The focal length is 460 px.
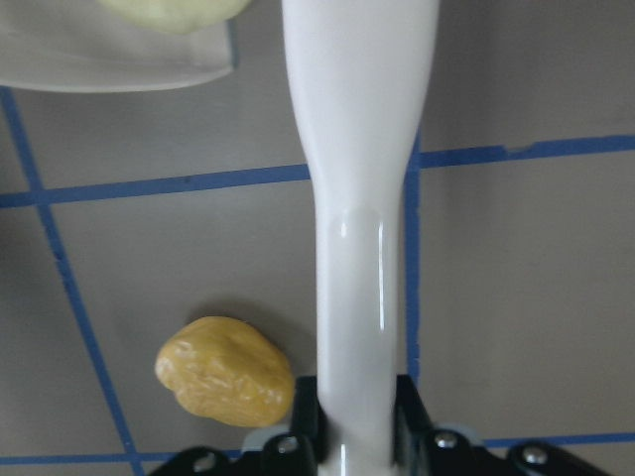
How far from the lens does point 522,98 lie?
25.3cm

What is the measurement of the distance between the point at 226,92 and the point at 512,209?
0.598ft

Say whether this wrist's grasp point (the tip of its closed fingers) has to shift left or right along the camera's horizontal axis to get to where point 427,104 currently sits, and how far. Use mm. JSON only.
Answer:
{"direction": "right", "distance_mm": 47}

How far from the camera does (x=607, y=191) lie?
27.5 cm

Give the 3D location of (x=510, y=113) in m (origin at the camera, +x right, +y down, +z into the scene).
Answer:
(0.105, -0.068, 0.258)

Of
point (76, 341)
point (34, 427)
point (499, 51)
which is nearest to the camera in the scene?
point (499, 51)

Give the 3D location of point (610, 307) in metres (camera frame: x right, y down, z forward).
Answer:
(0.197, 0.050, 0.314)

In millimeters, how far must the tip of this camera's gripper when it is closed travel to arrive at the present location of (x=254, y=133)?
166

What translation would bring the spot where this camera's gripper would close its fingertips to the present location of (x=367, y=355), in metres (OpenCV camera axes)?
(0.002, -0.026, -0.030)

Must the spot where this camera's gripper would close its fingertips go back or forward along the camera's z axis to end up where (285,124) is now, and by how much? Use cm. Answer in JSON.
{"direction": "forward", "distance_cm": 10.3}

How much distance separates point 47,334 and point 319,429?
0.921 feet

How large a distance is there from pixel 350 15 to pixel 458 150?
0.17 m

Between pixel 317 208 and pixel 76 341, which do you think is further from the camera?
pixel 76 341

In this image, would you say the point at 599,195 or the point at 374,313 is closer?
the point at 374,313

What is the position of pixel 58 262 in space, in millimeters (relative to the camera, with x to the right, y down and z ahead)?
(-176, 18, 304)

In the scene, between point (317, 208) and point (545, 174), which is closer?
point (317, 208)

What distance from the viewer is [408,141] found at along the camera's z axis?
0.409ft

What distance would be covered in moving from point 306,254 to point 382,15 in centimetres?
20.1

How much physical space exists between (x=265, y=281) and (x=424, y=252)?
107mm

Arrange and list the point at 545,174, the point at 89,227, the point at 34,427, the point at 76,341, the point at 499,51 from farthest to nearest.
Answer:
the point at 34,427 → the point at 76,341 → the point at 89,227 → the point at 545,174 → the point at 499,51

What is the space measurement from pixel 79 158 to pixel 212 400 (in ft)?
0.59

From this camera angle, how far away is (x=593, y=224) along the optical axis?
28.4 cm

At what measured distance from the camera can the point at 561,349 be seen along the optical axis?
0.33m

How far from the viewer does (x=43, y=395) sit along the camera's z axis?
0.36 m

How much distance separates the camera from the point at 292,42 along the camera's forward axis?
12.0 centimetres

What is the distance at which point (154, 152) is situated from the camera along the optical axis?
0.883ft

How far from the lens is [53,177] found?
27.7 cm
